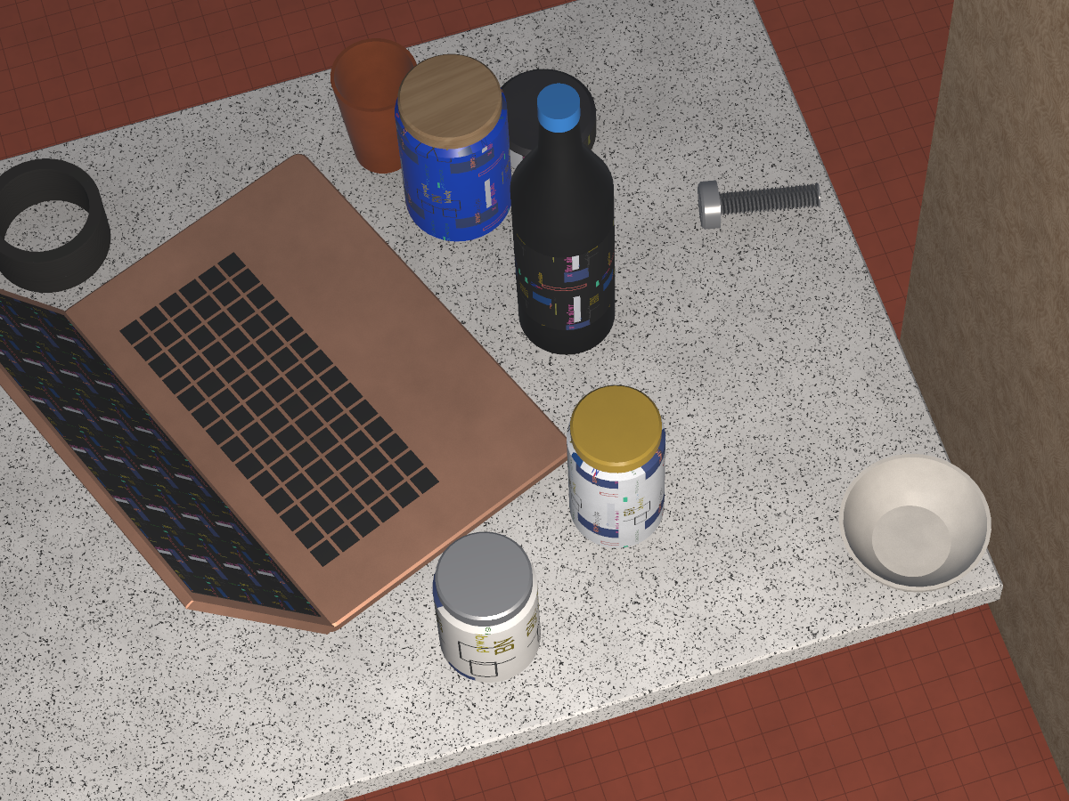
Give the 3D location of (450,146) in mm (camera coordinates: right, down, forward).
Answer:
(-63, -192, 2314)

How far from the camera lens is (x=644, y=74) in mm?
2507

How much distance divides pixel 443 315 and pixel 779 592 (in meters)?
0.346

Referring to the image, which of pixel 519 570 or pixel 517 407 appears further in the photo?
pixel 517 407

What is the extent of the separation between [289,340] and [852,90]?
1343 mm

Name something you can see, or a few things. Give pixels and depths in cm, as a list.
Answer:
- jar (616, 466): 218.9 cm
- bowl (915, 522): 230.8 cm

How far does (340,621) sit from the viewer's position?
2.277 m

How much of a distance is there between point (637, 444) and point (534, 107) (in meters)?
0.380

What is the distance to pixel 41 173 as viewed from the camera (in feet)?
7.971

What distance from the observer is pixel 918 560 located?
2294 millimetres

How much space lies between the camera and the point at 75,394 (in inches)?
88.53

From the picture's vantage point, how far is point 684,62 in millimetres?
2511

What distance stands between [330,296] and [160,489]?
0.848ft

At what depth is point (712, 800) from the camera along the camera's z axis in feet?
10.391

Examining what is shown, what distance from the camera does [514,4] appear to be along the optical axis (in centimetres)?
363.6

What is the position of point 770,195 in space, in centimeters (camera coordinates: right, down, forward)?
(18.6, -16.2, 241.8)

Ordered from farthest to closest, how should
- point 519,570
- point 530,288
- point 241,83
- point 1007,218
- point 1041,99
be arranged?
point 241,83 → point 1007,218 → point 1041,99 → point 530,288 → point 519,570

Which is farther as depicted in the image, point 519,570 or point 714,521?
point 714,521
